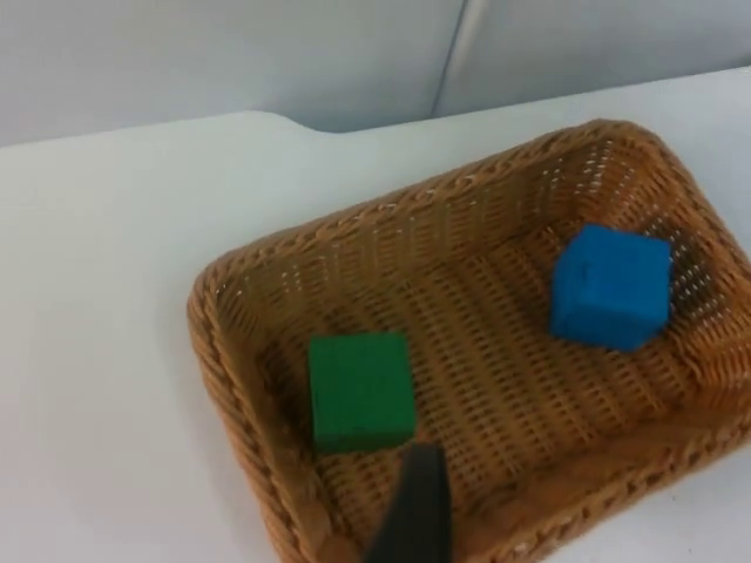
To increase the gap between the blue cube at column 611, row 278 and the green cube at column 360, row 380 by moving only the blue cube at column 611, row 278, do I sweep it right or left in the image? right
Pushing the basket at column 556, row 431 leftward: does that bring it nearer the image centre? yes
If a level laser beam moves downward across the image from its top, which of the green cube at column 360, row 380 or the blue cube at column 611, row 278 does it cross first? the blue cube
As the camera sees it, on which side, right or left, is the green cube at column 360, row 380 free to be touched without a sideways swipe also catching the blue cube at column 611, row 278? left
